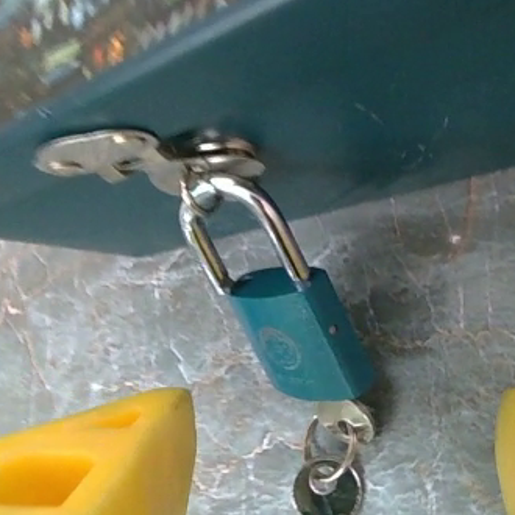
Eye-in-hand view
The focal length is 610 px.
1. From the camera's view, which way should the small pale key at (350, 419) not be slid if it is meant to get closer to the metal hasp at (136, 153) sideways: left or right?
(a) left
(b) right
b
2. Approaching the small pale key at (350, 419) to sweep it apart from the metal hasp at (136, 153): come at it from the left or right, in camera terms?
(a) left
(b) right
a
